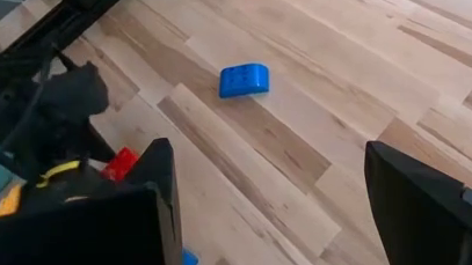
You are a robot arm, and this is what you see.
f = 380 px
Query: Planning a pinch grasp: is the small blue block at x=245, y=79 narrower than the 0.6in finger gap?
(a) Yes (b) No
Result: (b) No
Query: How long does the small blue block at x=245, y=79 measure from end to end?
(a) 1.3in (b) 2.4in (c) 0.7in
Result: (b) 2.4in
